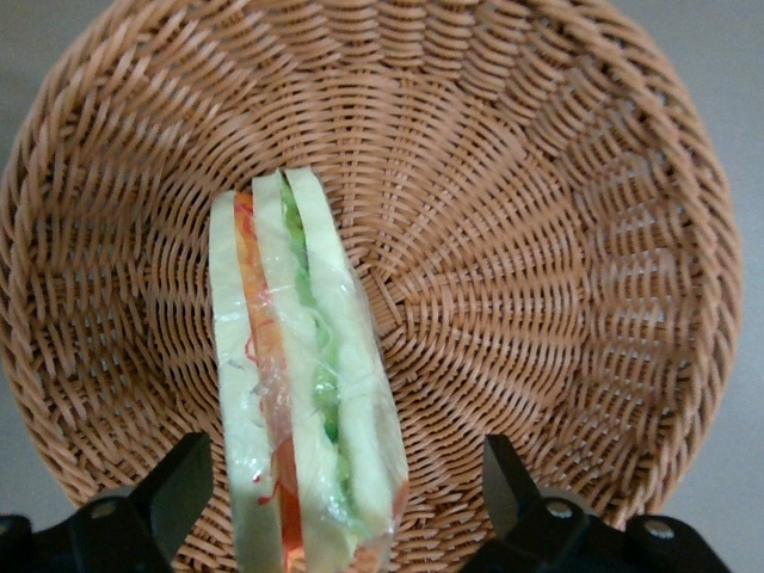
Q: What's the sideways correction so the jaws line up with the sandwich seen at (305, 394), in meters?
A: left by 0.012m
